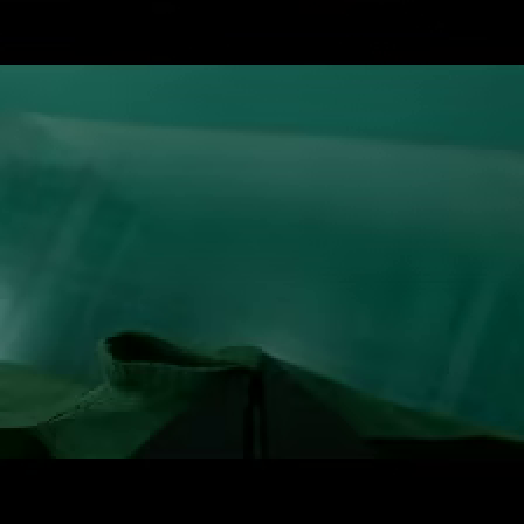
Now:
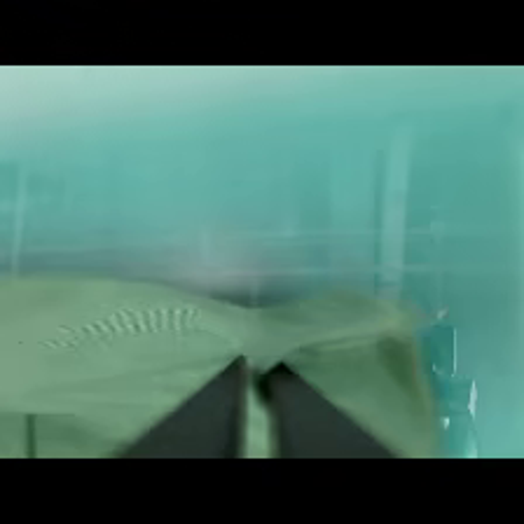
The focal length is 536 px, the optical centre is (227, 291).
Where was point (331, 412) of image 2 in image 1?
on the gripper
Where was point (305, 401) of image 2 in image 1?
on the gripper
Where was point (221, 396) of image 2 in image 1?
on the gripper
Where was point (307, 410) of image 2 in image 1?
on the gripper
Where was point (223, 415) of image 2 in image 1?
on the gripper
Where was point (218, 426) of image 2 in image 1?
on the gripper
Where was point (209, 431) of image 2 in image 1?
on the gripper
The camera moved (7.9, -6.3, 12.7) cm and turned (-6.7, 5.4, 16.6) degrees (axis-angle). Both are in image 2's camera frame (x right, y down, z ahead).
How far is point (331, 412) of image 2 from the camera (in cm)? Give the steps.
Match in image 1: it moves with the camera, so can't triangulate
Depth by eye ≈ 12.6 cm
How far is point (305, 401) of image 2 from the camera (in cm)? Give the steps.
Match in image 1: it moves with the camera, so can't triangulate
Depth by eye ≈ 13.3 cm
